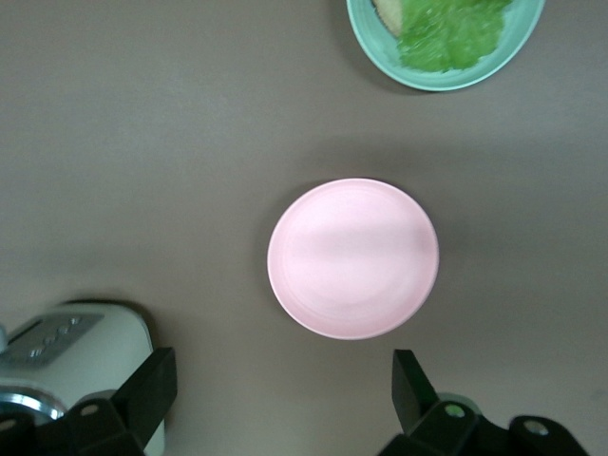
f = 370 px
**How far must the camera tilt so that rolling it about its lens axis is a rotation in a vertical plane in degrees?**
77

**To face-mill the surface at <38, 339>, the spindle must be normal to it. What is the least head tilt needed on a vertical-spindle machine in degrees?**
89

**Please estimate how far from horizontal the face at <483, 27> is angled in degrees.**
14

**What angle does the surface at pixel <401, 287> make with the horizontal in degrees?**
21

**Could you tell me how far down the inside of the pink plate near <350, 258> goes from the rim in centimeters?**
1.8

